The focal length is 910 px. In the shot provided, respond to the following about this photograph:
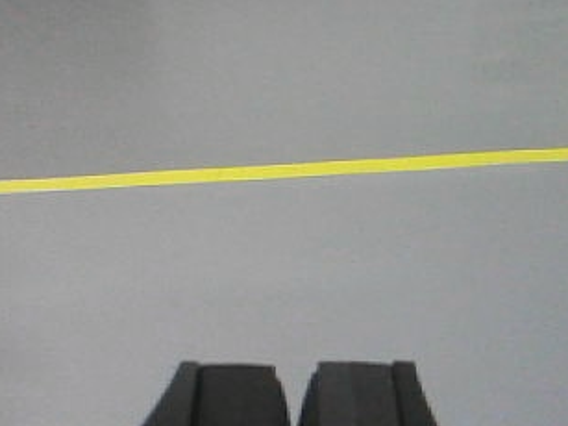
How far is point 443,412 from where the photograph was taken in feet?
4.303

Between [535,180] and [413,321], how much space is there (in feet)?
1.655

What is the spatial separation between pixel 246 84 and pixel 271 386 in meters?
2.196

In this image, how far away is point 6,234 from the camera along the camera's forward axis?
5.913 feet

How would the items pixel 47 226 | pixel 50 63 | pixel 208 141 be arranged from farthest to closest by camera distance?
pixel 50 63, pixel 208 141, pixel 47 226

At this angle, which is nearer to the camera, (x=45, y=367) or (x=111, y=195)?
(x=45, y=367)

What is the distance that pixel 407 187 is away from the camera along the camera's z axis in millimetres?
1837

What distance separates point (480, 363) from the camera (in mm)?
1402

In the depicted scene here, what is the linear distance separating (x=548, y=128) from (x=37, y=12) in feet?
5.319

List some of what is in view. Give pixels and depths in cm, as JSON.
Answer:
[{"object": "grey floor", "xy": [285, 271], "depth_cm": 163.9}]

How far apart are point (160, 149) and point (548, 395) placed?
1.053 meters

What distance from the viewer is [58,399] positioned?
1411mm

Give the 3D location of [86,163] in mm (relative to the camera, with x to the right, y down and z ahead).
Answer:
(-435, -107, 2010)

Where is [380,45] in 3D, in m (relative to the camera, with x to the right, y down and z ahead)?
(0.259, -0.451, 2.445)

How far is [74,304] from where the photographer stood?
1600 millimetres

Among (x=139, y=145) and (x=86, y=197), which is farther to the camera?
(x=139, y=145)

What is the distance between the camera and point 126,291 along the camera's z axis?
1620 millimetres

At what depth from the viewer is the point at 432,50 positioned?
2.389 m
